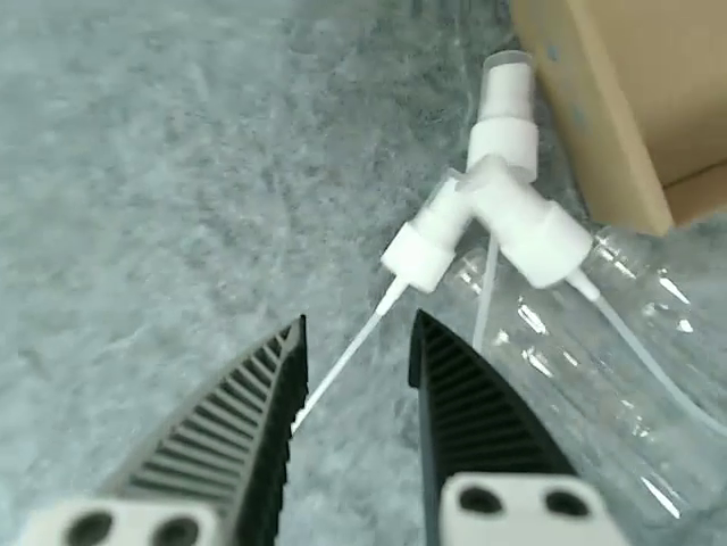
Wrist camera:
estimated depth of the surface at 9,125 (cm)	20.4
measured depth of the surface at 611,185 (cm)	15.8
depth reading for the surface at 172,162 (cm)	19.8
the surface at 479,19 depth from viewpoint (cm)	18.1
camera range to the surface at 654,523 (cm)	20.5
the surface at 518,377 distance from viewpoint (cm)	19.9
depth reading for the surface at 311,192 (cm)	19.4
